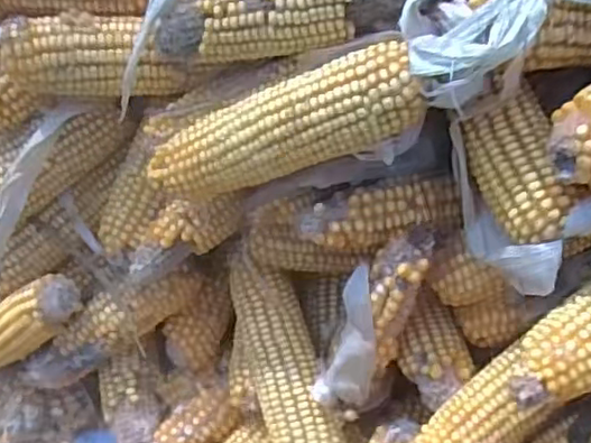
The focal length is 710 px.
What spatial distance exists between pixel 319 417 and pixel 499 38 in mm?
269

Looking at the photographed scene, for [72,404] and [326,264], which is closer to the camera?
[326,264]

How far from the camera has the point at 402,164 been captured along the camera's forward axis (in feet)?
1.49

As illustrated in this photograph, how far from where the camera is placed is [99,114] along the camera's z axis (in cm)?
50.6

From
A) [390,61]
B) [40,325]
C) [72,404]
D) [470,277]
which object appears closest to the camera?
[390,61]

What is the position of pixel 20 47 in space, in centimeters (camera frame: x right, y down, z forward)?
(-17.2, -10.8, 45.1)

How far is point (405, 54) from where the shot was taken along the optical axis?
1.259 ft

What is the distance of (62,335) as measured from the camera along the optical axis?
21.20 inches

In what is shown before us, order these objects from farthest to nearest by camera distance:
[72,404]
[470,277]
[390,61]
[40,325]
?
[72,404], [40,325], [470,277], [390,61]

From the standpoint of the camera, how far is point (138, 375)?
569mm

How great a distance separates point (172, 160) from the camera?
42.5cm

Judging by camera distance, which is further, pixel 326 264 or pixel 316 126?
pixel 326 264

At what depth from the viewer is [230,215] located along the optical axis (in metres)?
0.49

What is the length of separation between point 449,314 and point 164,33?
0.26 metres

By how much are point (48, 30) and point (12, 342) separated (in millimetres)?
235

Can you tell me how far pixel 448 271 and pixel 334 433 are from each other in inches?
5.49

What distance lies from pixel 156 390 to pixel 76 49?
28.1cm

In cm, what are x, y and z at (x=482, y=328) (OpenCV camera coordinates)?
(12.5, 7.2, 47.5)

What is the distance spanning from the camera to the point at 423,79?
0.39 meters

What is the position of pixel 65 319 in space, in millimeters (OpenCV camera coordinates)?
(-175, 75, 534)

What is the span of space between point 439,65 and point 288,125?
3.37 inches

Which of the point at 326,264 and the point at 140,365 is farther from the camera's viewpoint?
the point at 140,365

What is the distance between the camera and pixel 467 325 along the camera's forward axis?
48.2 centimetres
